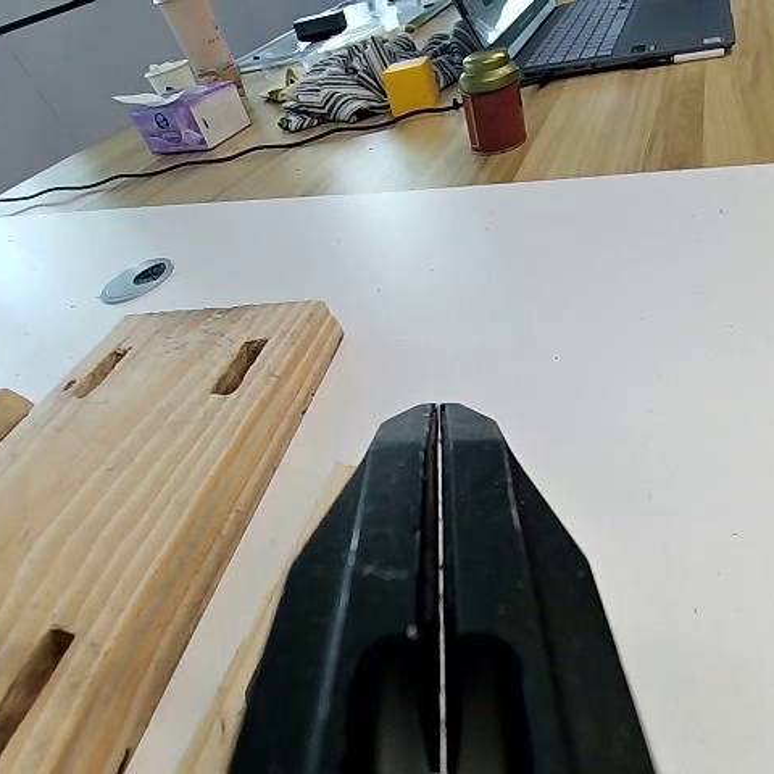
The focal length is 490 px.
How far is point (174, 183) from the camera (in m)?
0.580
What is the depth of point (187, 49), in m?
0.843
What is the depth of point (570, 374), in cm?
20.8
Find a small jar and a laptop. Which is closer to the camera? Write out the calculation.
Small jar: pixel (491, 81), depth ~ 39.5 cm
Laptop: pixel (584, 36), depth ~ 55.3 cm
Compare the depths: 39.5 < 55.3
Answer: small jar
